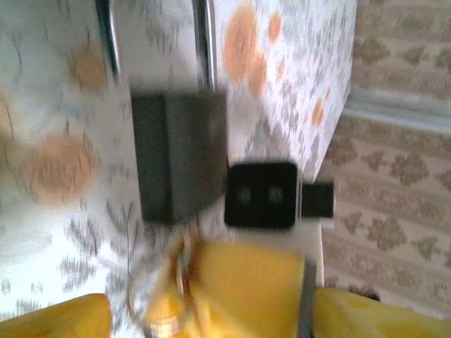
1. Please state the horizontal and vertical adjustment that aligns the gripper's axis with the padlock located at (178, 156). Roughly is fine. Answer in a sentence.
I'd say 1 centimeter to the left and 5 centimeters up.
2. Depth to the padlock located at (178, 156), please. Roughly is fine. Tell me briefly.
6 centimeters.
